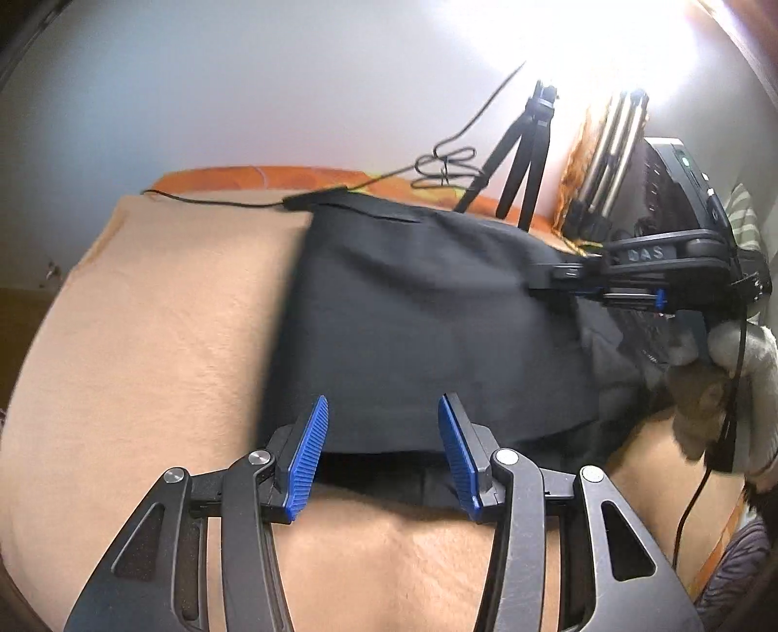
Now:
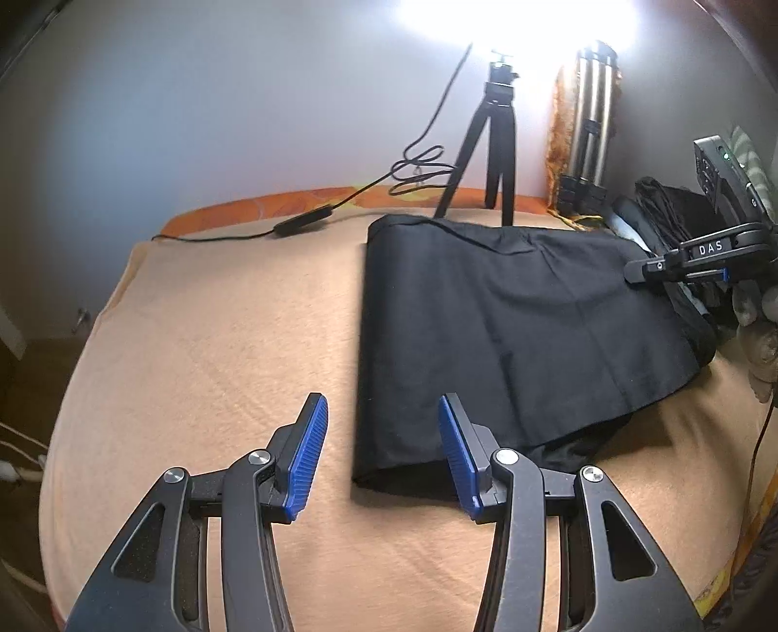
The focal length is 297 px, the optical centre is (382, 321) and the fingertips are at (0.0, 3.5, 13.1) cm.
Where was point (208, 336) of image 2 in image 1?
[200, 310]
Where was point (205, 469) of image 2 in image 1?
[203, 468]
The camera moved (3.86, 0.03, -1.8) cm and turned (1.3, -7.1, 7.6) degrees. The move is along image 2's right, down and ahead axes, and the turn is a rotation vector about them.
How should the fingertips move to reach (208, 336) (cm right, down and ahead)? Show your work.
In image 1: (200, 310)
Lens distortion: significant, but it mostly cancels in the depth
With the camera's turn undone = (200, 310) rotated by (-1.3, 7.1, -7.6) degrees = (248, 338)
Parallax in x = 248 − 208 = 40 px
Pixels from centre = 248 − 382 = -134 px
Depth = (focal length × move right − pixels from centre × move ahead) / parallax = (297 × 3.86 − (-134) × (-1.8)) / 40 = (1146.42 − 241.2) / 40 = 905.22 / 40 = 22.6 cm
Right of the camera ≈ -15.0 cm
Down from the camera ≈ 1.3 cm
From the fingertips = (right, down, depth) − fingertips = (-15.0, 1.3, 22.6) − (0.0, 3.5, 13.1) = (-15.0, -2.2, 9.5) cm
Between the fingers? no
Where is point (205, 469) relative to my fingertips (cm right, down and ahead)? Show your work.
In image 1: (203, 468)
Lens distortion: too large to triangulate
Depth ≈ 15.2 cm
Right of the camera ≈ -11.6 cm
Down from the camera ≈ 9.7 cm
From the fingertips = (right, down, depth) − fingertips = (-11.6, 9.7, 15.2) − (0.0, 3.5, 13.1) = (-11.6, 6.2, 2.1) cm
Between the fingers? no
